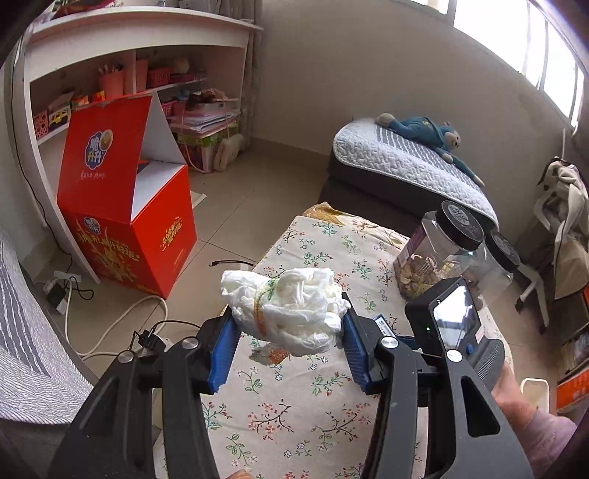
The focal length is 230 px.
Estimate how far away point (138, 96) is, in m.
0.290
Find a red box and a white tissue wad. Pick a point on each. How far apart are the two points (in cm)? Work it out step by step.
Red box: at (127, 213), depth ≈ 34.3 cm
White tissue wad: at (297, 311), depth ≈ 9.2 cm
Offset in the image plane ≈ 31.7 cm
Depth offset = 34.3 − 9.2 = 25.1 cm
Distance = √(offset in the image plane² + depth offset²) = √(31.7² + 25.1²) = 40.4 cm
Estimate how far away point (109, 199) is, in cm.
33.6
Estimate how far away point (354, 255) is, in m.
0.404
